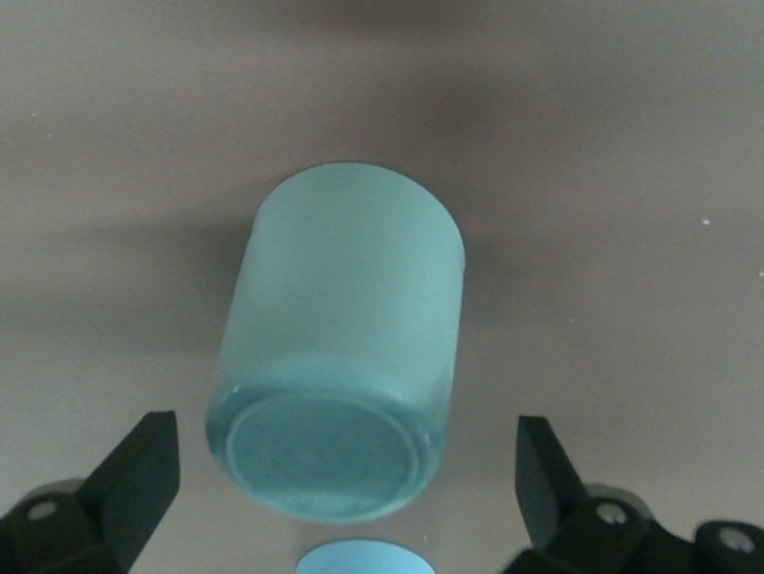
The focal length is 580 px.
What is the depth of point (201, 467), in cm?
26.4
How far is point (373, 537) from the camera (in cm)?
28.6
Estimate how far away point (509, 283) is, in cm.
20.7
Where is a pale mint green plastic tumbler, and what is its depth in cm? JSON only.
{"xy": [326, 418], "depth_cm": 12.5}
